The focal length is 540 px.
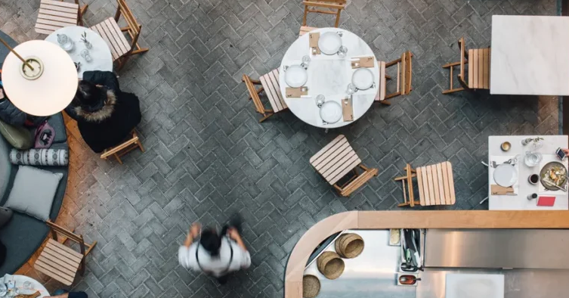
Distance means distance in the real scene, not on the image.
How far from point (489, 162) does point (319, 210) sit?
6.38 ft

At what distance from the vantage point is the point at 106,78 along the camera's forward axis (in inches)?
217

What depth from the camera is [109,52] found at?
5.79 meters

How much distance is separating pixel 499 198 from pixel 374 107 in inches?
70.4

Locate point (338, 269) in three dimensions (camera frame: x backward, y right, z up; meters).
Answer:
(-5.23, 0.52, -1.17)

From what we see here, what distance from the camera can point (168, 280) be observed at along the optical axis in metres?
6.25

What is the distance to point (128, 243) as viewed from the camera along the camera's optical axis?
6.27 m

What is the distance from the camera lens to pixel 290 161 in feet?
21.3

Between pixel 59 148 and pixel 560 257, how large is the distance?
5.44 metres

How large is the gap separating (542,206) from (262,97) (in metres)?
3.32

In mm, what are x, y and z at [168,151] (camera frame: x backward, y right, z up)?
(-6412, -1404, -32)

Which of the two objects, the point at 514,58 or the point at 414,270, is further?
the point at 514,58

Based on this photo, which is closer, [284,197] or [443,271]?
[443,271]

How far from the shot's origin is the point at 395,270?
5250 millimetres

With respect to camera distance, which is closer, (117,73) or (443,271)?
(443,271)

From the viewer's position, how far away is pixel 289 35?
21.9 ft

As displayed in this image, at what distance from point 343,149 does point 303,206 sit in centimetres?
86

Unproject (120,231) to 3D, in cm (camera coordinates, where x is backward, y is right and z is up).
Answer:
(-629, -196, -98)

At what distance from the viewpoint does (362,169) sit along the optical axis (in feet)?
21.6

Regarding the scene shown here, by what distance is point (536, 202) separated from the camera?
5.78m

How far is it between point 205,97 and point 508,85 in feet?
11.3
